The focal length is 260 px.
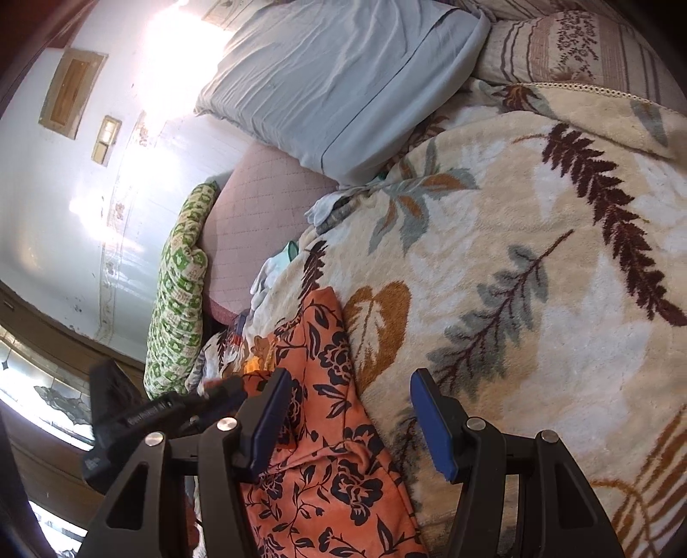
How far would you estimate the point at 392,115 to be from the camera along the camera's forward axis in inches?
9.90

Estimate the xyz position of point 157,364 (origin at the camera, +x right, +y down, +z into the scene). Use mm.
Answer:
(-565, 182, 616)

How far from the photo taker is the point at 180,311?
21.14 inches

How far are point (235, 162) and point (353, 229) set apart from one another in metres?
0.541

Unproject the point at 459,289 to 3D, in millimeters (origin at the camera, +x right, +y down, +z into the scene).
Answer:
(92, -11, 205)

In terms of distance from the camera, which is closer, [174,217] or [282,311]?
[282,311]

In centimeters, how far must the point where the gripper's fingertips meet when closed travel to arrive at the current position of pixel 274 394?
4.6

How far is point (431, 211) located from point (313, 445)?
267 mm

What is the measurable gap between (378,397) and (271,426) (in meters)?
0.166

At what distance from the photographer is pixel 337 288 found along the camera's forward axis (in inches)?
13.67

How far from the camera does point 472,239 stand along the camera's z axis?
20.9cm

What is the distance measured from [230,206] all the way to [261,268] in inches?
6.09

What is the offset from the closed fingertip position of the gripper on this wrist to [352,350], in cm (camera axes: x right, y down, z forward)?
(0.3, 1.5, 15.5)

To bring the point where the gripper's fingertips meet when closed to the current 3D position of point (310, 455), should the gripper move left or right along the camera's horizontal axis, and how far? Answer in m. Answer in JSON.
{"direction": "left", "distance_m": 0.039}

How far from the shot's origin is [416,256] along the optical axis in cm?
25.7

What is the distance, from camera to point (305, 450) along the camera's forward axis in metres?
0.240

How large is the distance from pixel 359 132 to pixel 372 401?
0.296 m

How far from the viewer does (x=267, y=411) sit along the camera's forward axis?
0.083 meters

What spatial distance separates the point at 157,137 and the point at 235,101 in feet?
1.477

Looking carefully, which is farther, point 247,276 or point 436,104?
point 247,276

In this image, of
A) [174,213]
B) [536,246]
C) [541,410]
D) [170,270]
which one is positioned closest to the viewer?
[541,410]

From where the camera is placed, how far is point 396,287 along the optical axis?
10.49 inches

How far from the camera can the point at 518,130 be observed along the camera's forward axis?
188 millimetres

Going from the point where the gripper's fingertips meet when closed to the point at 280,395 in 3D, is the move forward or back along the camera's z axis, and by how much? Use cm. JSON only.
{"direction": "back", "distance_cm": 3.1}

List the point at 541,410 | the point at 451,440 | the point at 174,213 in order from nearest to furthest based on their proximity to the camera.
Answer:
the point at 451,440
the point at 541,410
the point at 174,213

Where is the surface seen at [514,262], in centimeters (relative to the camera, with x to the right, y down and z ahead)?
(12.7, -3.0, 17.1)
